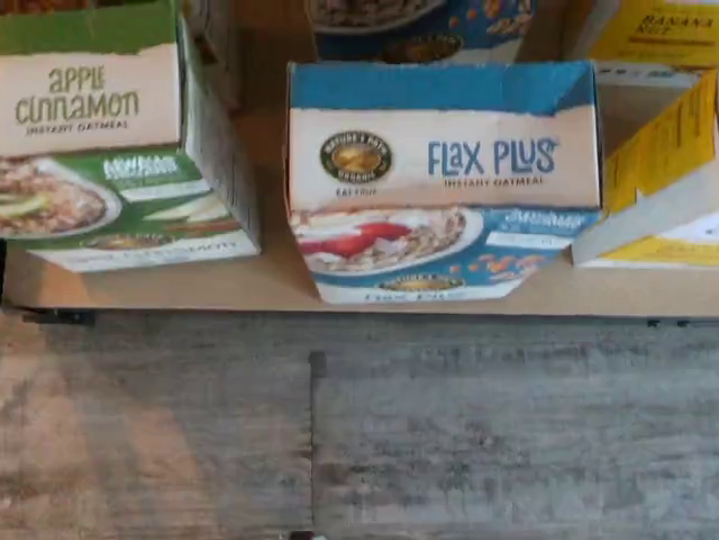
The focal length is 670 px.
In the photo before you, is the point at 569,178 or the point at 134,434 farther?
the point at 134,434

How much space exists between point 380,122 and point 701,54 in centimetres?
26.6

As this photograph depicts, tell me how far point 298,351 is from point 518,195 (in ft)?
1.002

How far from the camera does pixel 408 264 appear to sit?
1.131 feet

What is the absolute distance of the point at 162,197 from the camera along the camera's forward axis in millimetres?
314

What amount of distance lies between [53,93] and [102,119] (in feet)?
0.075

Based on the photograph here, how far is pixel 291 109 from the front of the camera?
0.271 meters

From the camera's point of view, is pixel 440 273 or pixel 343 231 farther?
pixel 440 273

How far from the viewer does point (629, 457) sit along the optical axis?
1.725 ft

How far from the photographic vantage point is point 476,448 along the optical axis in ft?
1.726

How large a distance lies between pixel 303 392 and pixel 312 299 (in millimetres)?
103

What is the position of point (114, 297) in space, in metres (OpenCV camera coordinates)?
(-0.174, 0.010, 0.463)

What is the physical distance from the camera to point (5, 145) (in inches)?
10.46

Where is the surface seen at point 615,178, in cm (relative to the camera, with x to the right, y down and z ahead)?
(13.9, -5.9, 38.5)

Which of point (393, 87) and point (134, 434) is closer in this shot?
point (393, 87)

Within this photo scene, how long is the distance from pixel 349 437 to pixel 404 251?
0.806 feet

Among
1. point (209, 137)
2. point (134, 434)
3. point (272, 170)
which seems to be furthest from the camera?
point (134, 434)

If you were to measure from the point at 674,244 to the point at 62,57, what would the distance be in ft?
0.991

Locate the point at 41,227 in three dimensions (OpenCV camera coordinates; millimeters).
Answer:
(-163, -27, 338)

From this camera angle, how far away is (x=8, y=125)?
10.53 inches

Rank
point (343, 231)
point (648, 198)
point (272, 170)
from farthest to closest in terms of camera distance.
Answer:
1. point (272, 170)
2. point (648, 198)
3. point (343, 231)

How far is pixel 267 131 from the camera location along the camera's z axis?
0.479m

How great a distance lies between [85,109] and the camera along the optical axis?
26.9 centimetres
